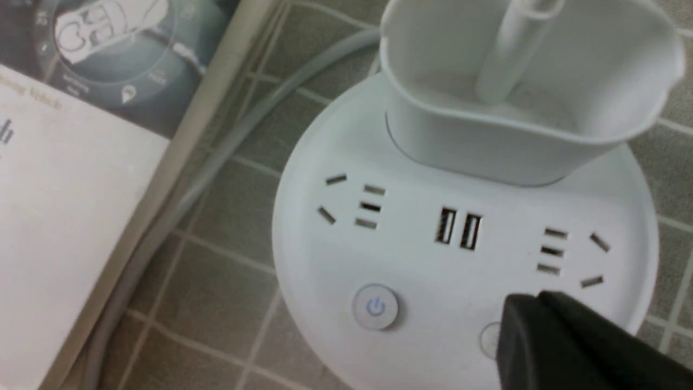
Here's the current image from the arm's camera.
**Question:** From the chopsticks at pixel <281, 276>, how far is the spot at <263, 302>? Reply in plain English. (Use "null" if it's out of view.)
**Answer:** null

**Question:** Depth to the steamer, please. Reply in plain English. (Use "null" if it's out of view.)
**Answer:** null

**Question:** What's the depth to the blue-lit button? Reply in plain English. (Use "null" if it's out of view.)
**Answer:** Measured from the camera, the blue-lit button is 6.6 inches away.

